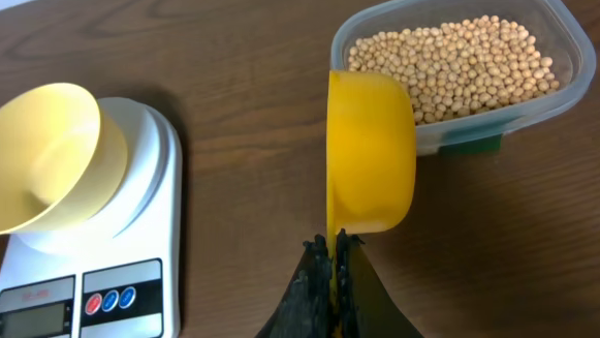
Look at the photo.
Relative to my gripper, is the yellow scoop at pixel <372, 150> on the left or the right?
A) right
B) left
A) right
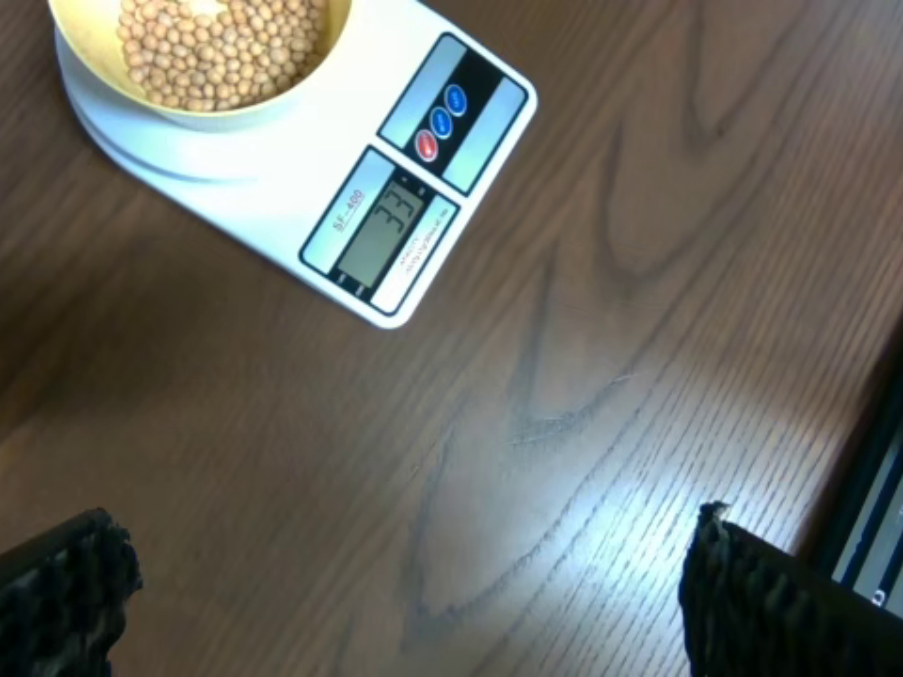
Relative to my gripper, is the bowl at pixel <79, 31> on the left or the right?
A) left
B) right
A) left
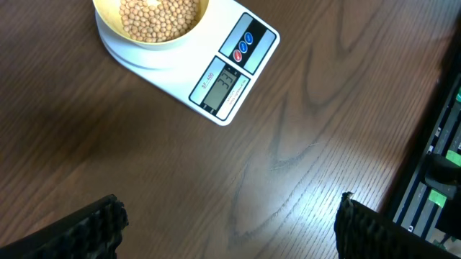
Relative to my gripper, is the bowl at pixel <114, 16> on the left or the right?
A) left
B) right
A) left
